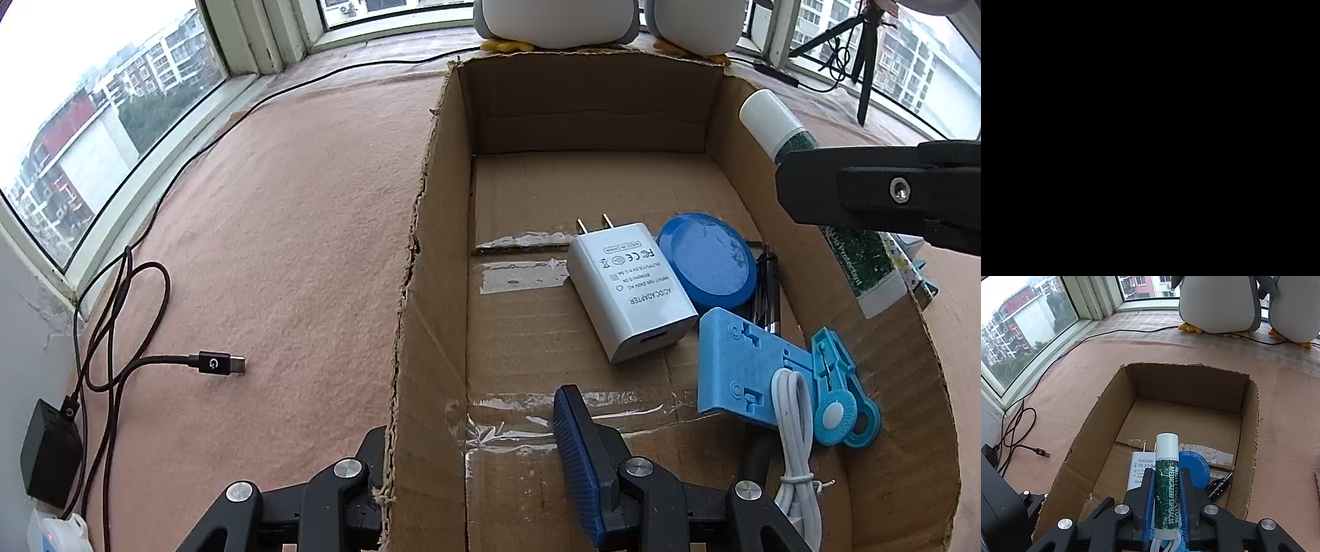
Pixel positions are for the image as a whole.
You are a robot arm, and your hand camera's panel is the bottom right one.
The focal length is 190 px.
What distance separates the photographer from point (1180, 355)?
331mm

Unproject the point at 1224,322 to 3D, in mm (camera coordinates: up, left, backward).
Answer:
(185, -142, -318)

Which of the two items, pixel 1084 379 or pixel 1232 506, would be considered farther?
pixel 1084 379

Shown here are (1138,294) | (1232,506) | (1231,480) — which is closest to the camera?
(1232,506)

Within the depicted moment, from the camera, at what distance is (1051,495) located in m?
0.156

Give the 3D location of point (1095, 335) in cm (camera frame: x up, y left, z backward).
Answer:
(21.7, 15.4, -47.2)

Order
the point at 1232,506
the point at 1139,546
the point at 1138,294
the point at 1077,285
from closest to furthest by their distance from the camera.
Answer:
the point at 1139,546 → the point at 1232,506 → the point at 1077,285 → the point at 1138,294

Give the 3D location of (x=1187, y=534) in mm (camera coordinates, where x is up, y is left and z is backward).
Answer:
(-50, -15, -65)

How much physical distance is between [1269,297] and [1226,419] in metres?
0.298

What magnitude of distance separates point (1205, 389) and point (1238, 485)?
4.75 inches

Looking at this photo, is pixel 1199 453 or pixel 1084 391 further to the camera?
pixel 1084 391

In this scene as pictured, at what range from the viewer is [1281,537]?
0.157ft

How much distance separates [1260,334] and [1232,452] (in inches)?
11.83

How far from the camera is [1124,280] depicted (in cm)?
48.3

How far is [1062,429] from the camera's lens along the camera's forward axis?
0.952 feet

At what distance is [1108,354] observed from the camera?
15.46 inches

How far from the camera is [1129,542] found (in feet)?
0.204

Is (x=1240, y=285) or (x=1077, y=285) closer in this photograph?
(x=1240, y=285)

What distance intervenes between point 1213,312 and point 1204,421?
23.1cm

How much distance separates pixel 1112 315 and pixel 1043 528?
604 mm

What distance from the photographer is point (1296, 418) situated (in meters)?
0.200

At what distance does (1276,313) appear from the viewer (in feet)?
0.891

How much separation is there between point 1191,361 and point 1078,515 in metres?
0.293
